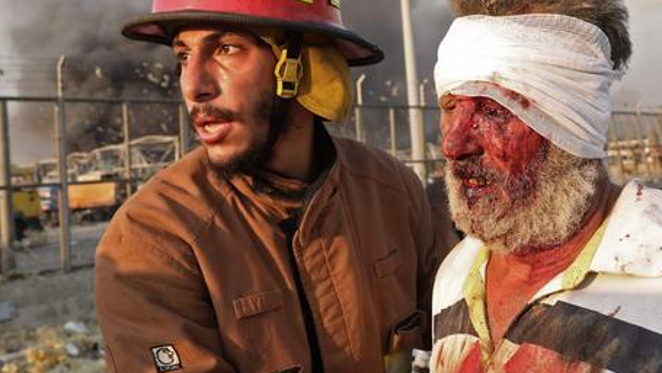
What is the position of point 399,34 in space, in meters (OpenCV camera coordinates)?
(5.20, -11.55, 54.14)

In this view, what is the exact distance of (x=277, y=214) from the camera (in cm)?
228

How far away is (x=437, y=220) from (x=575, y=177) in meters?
1.29

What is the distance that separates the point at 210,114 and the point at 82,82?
46784mm

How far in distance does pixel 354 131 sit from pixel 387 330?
9.70 metres

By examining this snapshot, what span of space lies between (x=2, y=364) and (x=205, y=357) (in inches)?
228

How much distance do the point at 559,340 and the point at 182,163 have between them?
1.33 m

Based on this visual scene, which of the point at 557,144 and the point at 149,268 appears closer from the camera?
the point at 557,144

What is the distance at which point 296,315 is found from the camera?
2118 millimetres

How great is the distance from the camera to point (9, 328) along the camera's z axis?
8223mm

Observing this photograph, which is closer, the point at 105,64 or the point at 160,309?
the point at 160,309

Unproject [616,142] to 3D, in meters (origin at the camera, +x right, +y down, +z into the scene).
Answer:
(7.94, -1.23, 19.49)

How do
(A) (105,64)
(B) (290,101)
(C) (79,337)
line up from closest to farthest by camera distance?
(B) (290,101)
(C) (79,337)
(A) (105,64)

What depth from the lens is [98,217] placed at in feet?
46.7

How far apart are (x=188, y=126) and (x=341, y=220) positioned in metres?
7.73

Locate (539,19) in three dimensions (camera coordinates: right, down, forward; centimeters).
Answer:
(46, -37, 154)

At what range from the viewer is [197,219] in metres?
2.11

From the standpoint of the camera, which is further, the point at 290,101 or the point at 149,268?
the point at 290,101

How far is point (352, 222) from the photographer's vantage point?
2.40m

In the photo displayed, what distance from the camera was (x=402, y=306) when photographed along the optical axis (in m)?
2.42

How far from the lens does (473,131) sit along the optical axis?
161 cm

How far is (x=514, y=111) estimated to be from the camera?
1550 millimetres

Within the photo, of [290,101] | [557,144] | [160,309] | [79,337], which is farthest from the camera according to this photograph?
[79,337]
